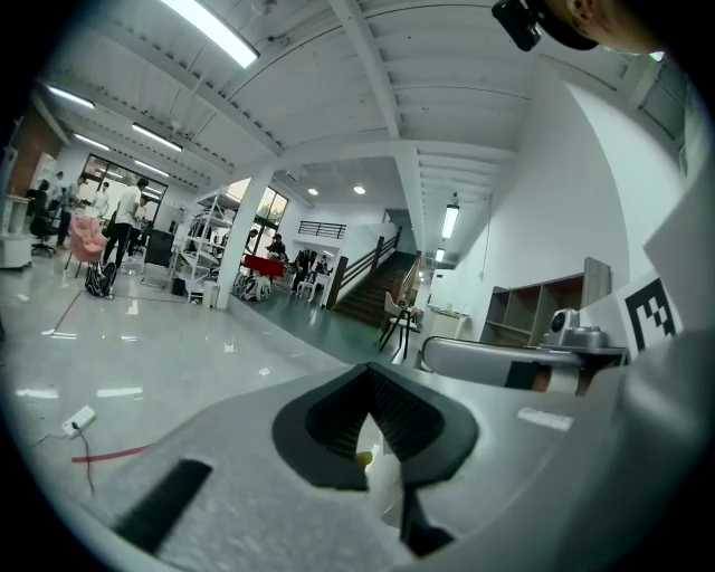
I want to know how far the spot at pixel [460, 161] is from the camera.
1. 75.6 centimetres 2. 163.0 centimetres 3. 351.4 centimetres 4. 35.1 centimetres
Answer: 2
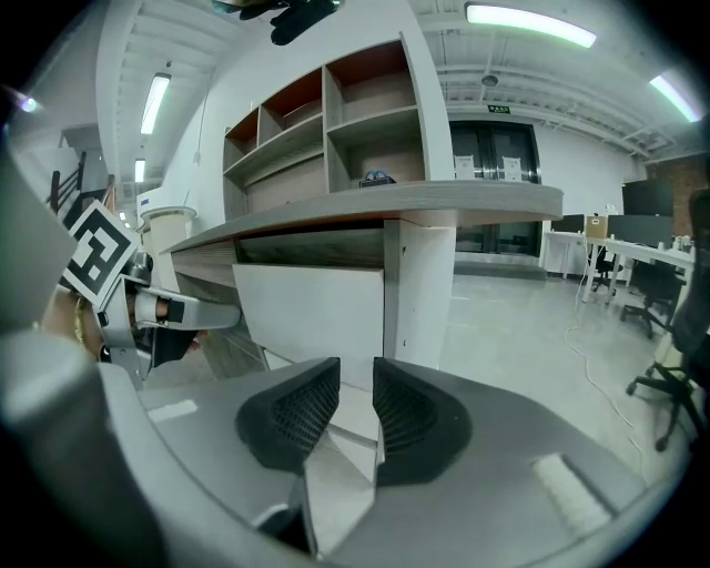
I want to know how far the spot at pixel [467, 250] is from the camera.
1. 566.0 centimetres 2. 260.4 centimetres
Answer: 2
